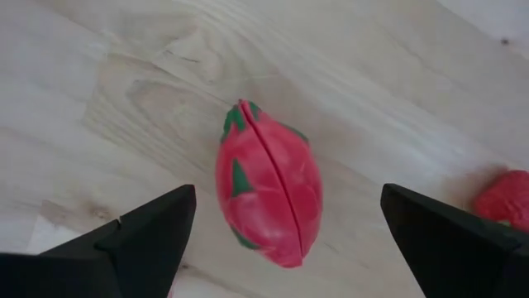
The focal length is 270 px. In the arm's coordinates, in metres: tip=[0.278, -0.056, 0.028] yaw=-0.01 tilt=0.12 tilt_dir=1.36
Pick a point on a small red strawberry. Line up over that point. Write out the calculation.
Small red strawberry: at (502, 203)
Going straight down, the gripper lands at: (291, 198)
Error right in the picture ≈ 0.113 m
Error up in the picture ≈ -0.015 m
Picture right, in the arm's axes = (cos(yaw), sin(yaw)) = (cos(-0.01), sin(-0.01)) = (1.000, -0.010)
Picture up, in the arm's axes = (-sin(yaw), cos(yaw)) = (0.010, 1.000)
Move = error right * picture right + error up * picture up = 0.113 * (1.000, -0.010) + (-0.015) * (0.010, 1.000) = (0.113, -0.016) m
New position = tip + move = (0.278, -0.056) + (0.113, -0.016) = (0.391, -0.072) m
Length of the move = sqrt(0.113^2 + (-0.016)^2) = 0.114 m
Lined up already (within 0.02 m)? 0.114 >= 0.02, so no
